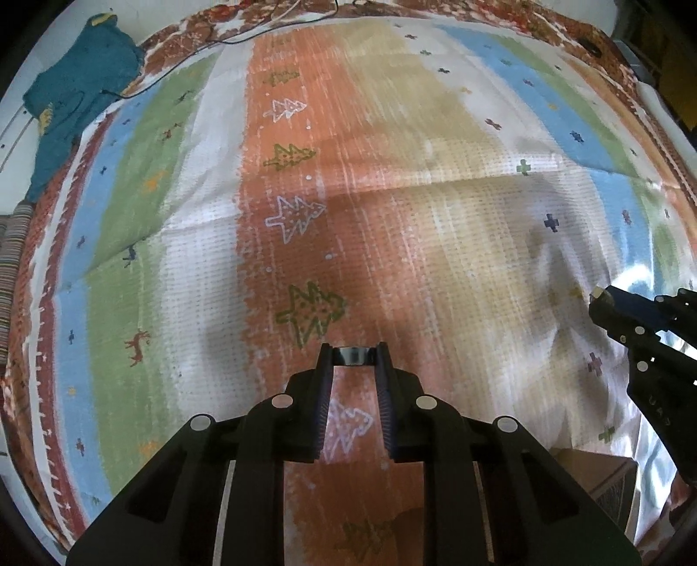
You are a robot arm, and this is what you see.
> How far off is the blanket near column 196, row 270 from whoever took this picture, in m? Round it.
The camera is 0.16m from the blanket near column 196, row 270.
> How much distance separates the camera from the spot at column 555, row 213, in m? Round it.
Around 0.17m.
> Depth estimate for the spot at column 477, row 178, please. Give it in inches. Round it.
Roughly 7in from the viewpoint.
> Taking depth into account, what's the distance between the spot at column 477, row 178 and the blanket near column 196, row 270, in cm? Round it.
It comes to 21cm.
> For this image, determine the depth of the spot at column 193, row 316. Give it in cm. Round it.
15cm.
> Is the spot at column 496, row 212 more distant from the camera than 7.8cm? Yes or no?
Yes.
